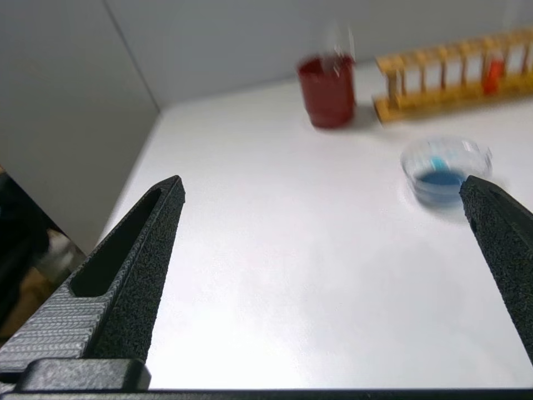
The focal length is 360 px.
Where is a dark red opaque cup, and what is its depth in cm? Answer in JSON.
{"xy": [332, 115], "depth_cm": 52.4}
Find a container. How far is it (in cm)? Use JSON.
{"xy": [440, 160], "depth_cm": 42.0}
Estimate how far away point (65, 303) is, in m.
0.073
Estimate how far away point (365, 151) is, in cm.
47.8
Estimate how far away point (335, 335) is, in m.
0.300
